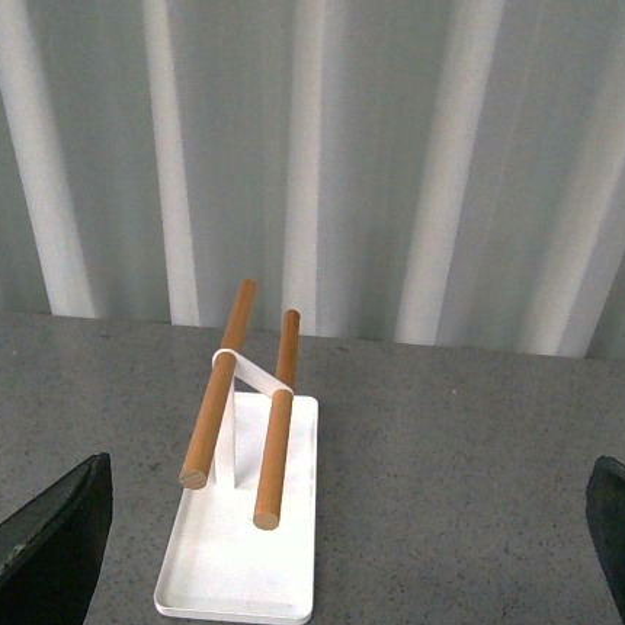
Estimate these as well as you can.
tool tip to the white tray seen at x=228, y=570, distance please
345mm
